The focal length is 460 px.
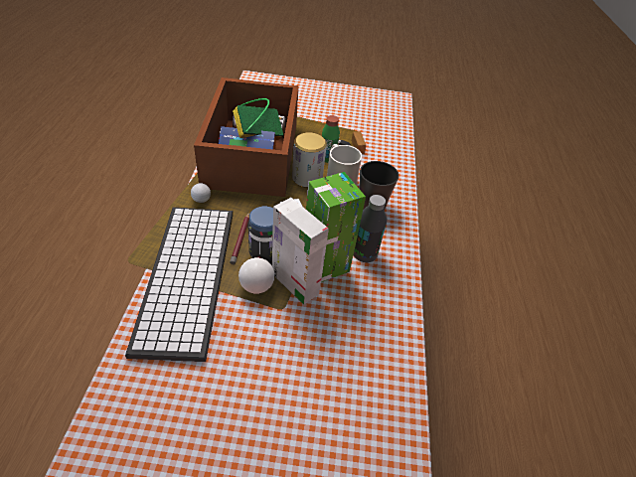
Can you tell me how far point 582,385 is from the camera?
62.53 inches

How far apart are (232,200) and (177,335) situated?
0.369m

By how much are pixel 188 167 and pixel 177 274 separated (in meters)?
1.444

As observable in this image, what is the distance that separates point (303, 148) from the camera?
3.361 ft

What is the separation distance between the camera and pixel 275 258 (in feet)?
2.848

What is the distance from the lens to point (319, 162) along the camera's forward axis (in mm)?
1054

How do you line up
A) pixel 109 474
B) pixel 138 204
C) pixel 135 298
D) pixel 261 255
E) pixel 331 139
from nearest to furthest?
pixel 109 474 → pixel 135 298 → pixel 261 255 → pixel 331 139 → pixel 138 204

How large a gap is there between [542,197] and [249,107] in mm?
1752

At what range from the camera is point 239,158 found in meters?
1.000

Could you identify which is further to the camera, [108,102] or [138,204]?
[108,102]

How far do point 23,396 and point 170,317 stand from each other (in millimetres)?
935

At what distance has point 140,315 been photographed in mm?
806

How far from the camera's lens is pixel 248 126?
106.4cm

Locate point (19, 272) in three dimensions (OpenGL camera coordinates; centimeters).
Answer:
(-110.6, -12.7, -170.8)

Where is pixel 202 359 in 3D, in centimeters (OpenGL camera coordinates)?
(-19.2, -20.0, -76.3)

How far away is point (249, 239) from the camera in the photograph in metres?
0.900

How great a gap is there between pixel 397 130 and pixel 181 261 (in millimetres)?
733

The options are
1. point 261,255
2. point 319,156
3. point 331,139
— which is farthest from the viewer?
point 331,139

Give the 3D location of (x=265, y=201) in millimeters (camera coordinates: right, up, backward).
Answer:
(-120, 85, -1057)

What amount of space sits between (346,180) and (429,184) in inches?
61.43

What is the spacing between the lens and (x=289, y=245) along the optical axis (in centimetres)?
80.2

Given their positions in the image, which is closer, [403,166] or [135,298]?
[135,298]

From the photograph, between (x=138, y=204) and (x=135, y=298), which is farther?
(x=138, y=204)
